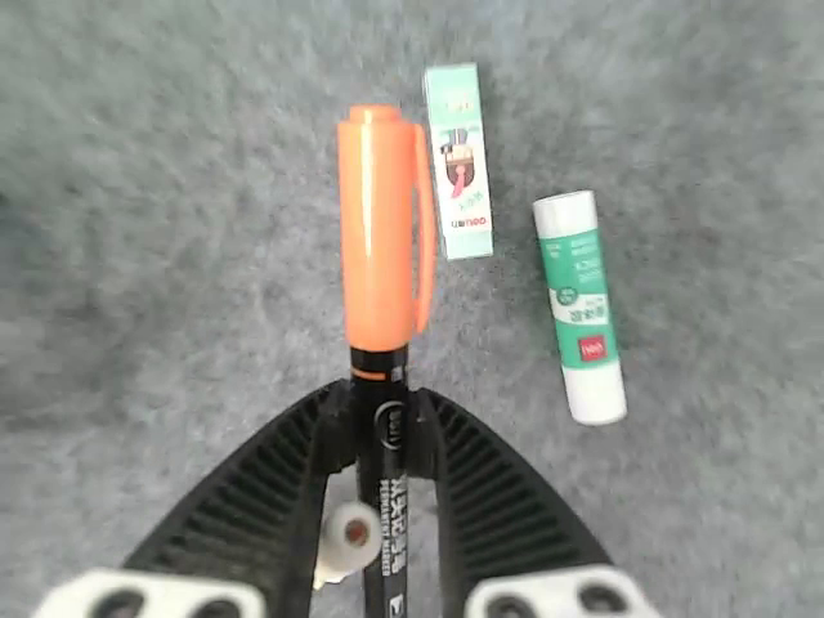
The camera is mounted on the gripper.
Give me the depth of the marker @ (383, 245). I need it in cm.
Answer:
11.2 centimeters
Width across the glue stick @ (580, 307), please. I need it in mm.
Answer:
19 millimeters
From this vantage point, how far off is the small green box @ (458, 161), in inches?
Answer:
7.3 inches
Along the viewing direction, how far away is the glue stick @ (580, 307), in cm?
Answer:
19.7 centimeters
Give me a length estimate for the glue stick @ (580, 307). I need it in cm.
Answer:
8.2 centimeters
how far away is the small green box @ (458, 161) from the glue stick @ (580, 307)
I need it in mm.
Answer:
63 millimeters
